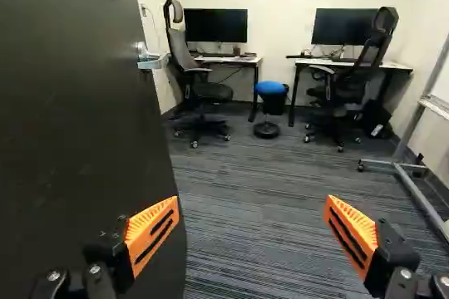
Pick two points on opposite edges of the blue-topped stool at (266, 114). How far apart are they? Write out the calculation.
Real size ≈ 60.6 cm
Endpoints: (262, 137), (273, 81)
Apparent size = √((273 - 262)² + (137 - 81)²) = 57 px
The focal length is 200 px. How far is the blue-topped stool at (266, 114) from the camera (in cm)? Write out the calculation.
Distance = focal length × real size / apparent size = 200 × 60.6 / 57 = 212.6 cm
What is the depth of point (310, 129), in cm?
253.4
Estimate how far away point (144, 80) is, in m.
0.561
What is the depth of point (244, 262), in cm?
110.9
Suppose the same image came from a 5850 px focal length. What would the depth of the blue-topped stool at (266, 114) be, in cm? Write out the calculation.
Distance = focal length × real size / apparent size = 5850 × 60.6 / 57 = 6219.5 cm
